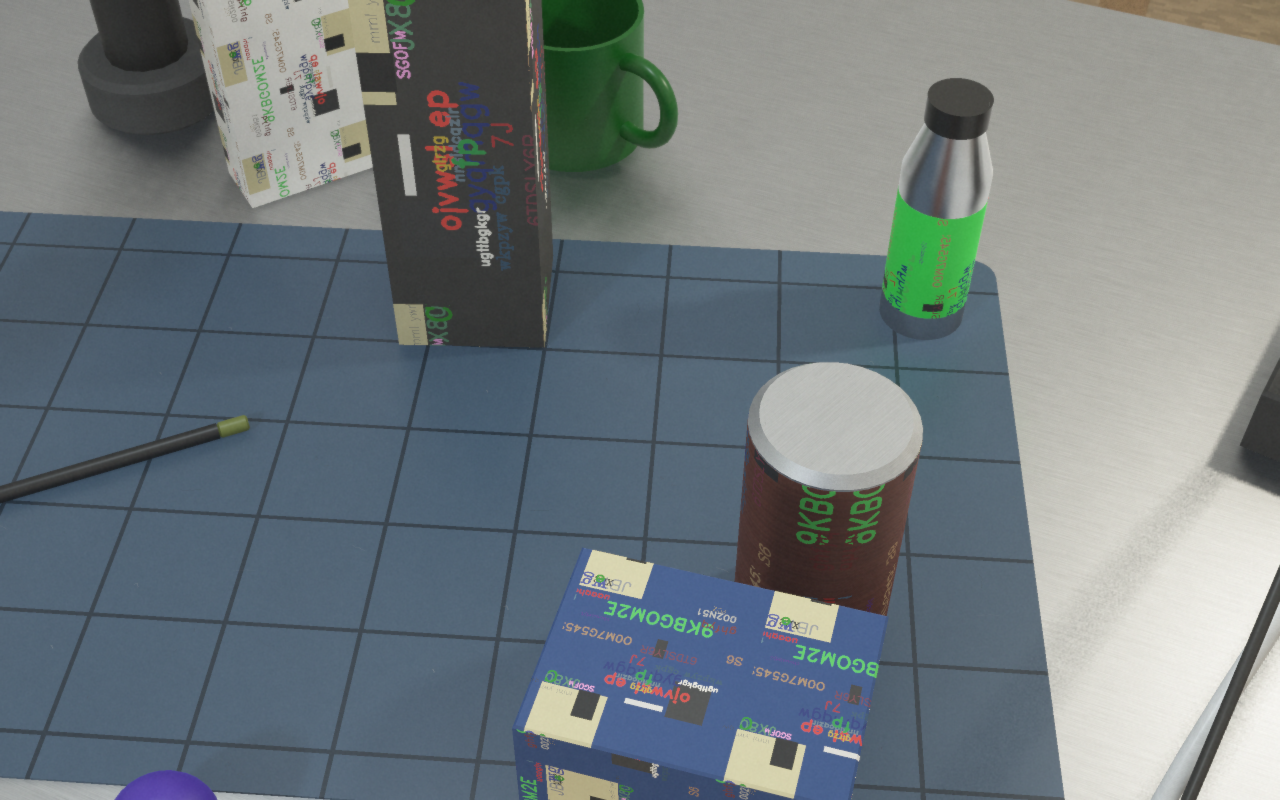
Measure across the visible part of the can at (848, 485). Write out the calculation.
Physical size ≈ 6.4 cm
Edge pixels: (744, 464), (910, 498)
Size in the image = √((910 − 744)² + (498 − 464)²) = 169 px
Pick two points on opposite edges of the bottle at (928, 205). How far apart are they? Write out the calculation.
Physical size ≈ 4.2 cm
Edge pixels: (896, 199), (983, 217)
Size in the image = √((983 − 896)² + (217 − 199)²) = 89 px
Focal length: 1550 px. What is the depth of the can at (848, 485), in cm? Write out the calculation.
Distance from the camera = focal length × physical size ÷ size in the image = 1550 × 6.4 ÷ 169 = 58.7 cm
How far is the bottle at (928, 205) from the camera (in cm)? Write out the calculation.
Distance from the camera = focal length × physical size ÷ size in the image = 1550 × 4.2 ÷ 89 = 73.1 cm
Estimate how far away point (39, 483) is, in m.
0.710
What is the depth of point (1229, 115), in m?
0.924
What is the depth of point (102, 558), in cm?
68.9
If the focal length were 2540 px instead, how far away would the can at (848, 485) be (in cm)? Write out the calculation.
Distance from the camera = focal length × physical size ÷ size in the image = 2540 × 6.4 ÷ 169 = 96.2 cm
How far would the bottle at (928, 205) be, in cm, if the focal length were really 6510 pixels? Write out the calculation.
Distance from the camera = focal length × physical size ÷ size in the image = 6510 × 4.2 ÷ 89 = 307.2 cm
